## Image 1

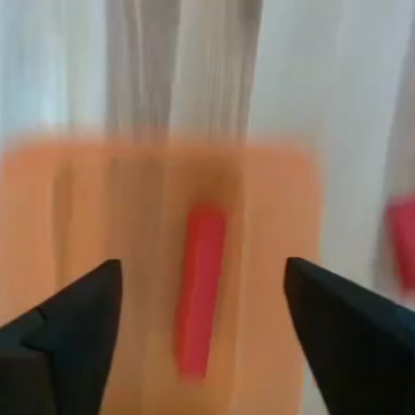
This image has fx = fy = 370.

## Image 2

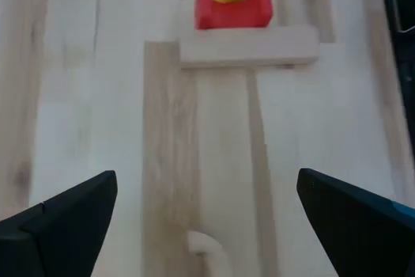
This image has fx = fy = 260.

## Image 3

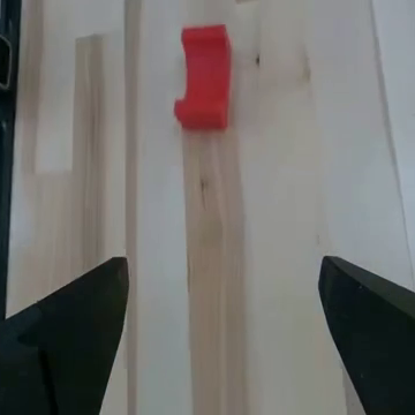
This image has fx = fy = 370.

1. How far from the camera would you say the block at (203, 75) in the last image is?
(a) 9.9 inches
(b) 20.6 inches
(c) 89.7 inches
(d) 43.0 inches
a
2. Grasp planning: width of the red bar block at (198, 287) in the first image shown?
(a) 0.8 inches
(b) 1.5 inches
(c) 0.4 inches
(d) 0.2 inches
a
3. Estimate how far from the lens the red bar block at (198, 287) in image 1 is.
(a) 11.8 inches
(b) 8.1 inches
b
